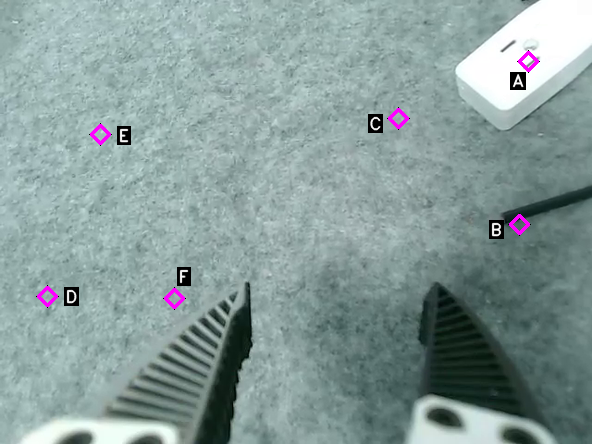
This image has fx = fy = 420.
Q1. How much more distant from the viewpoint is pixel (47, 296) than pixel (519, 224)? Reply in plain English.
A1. 32 millimeters.

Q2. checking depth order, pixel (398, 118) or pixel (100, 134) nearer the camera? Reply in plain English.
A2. Looks like pixel (398, 118).

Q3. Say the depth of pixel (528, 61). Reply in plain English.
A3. Close to 146 millimeters.

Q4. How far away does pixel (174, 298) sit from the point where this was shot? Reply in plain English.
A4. Approximately 167 millimeters.

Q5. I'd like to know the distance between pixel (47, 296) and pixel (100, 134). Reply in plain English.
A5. About 77 millimeters, straight-line.

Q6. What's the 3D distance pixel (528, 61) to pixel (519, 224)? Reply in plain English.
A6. Looks like 57 millimeters.

